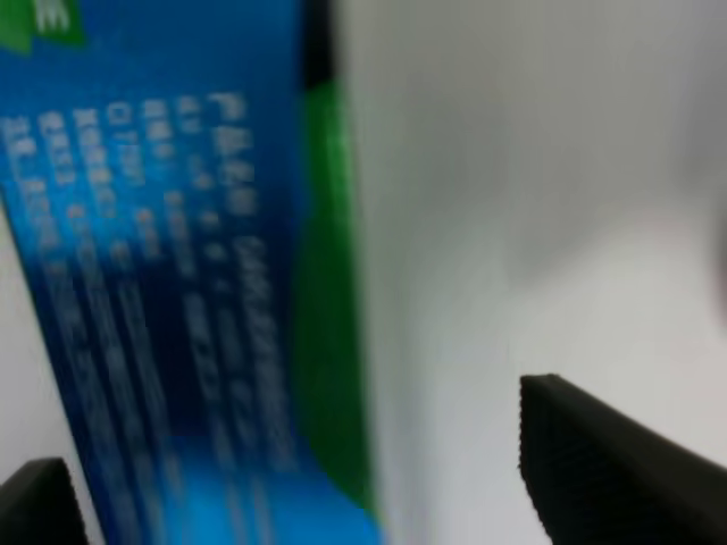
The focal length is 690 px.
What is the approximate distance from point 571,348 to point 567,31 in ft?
0.241

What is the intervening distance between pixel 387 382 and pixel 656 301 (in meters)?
0.068

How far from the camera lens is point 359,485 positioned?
17.4cm

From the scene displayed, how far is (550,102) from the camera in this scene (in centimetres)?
15.3

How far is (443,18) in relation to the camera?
0.147 meters

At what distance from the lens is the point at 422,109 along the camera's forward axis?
151mm

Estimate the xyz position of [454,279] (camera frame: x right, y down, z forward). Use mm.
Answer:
(21, 2, 163)

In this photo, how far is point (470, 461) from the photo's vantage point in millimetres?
177

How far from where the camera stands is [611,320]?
6.65 inches

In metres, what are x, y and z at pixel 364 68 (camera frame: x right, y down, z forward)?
(0.000, -0.043, 0.147)

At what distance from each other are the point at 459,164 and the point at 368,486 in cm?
8.3

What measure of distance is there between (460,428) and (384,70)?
0.290ft

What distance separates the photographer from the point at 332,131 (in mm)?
148

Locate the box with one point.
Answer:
(172,285)

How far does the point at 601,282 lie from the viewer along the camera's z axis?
0.166 m
